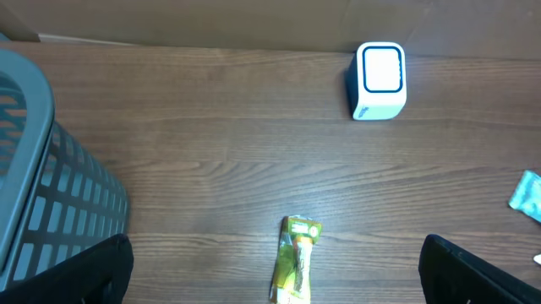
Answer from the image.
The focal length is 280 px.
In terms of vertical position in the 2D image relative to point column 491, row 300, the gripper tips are further up.
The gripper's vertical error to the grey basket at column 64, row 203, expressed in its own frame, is 85 mm down.
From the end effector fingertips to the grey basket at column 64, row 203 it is 257 mm.
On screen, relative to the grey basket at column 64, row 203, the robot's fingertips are lower.
